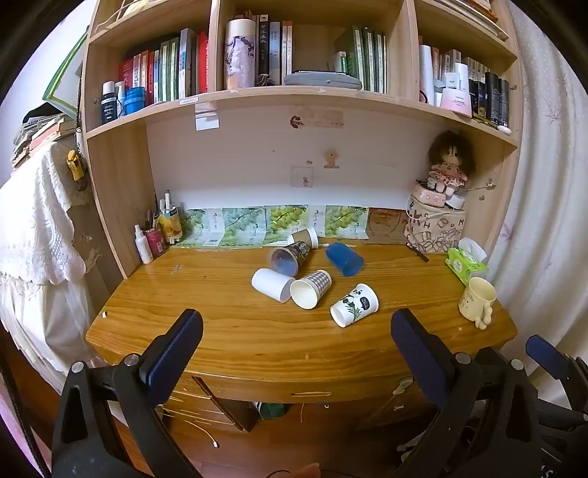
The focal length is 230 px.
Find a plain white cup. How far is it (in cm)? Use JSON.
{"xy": [270, 282], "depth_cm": 49.6}
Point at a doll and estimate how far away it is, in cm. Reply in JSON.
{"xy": [450, 152], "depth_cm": 54.9}
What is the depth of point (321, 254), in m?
0.678
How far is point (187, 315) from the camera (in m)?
0.094
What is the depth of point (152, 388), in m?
0.057
